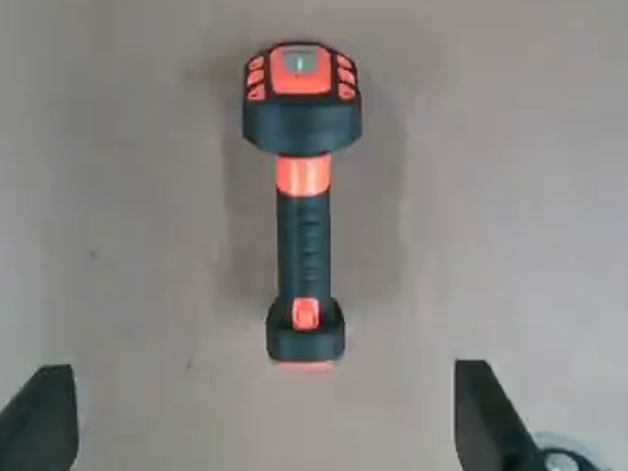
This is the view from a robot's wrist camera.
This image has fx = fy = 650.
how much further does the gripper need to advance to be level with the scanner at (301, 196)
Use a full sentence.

Depth-wise, along the approach, the scanner at (301, 196) lies in front of the fingers by 222mm.

